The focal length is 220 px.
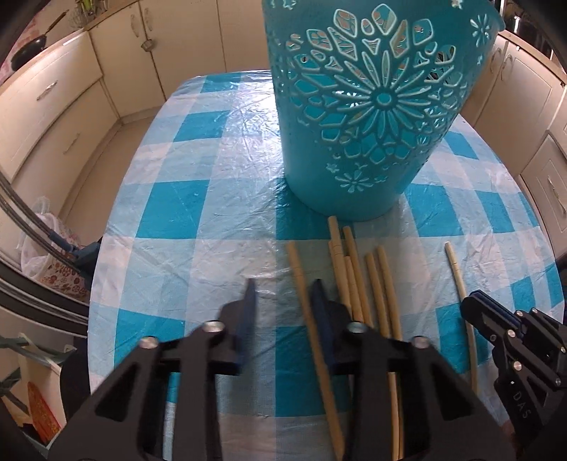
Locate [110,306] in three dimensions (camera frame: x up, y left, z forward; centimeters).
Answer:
(-5.5, 12.5, 11.5)

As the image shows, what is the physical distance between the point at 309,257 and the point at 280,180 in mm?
68

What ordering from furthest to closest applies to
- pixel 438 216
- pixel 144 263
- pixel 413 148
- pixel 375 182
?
1. pixel 438 216
2. pixel 144 263
3. pixel 375 182
4. pixel 413 148

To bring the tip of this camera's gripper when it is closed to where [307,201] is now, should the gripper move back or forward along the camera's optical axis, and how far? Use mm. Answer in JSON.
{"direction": "forward", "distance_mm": 24}

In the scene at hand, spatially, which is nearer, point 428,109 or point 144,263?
point 428,109

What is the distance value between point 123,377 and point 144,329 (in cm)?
7.8

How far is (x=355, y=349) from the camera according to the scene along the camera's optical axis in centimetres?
6.8

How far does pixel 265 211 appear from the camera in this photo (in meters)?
0.157

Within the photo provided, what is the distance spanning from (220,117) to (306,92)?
0.557ft

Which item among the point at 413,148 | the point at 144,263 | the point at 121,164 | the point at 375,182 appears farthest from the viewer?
the point at 121,164

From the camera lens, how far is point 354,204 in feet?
0.437

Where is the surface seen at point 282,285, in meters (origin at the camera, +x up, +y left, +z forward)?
(-0.034, -0.001, 0.130)

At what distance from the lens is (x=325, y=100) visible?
0.256ft

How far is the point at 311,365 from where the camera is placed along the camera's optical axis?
10.6cm

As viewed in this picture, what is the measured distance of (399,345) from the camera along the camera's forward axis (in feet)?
0.224

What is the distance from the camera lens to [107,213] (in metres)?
0.691

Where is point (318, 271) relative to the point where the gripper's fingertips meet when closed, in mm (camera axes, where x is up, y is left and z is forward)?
(9, -23, 4)

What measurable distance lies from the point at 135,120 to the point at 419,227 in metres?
1.461

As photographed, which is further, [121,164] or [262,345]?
[121,164]

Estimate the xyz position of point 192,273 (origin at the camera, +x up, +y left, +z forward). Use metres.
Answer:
(-0.028, 0.058, 0.132)

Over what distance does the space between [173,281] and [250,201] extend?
0.264 feet

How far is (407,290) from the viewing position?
12.6cm

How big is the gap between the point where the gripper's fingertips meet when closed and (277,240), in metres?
0.032

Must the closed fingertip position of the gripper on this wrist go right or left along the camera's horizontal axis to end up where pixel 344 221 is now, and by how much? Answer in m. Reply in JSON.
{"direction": "right", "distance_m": 0.045}

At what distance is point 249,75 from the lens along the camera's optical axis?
26.7 centimetres

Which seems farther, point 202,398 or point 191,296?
point 191,296

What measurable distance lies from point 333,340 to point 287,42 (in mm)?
118
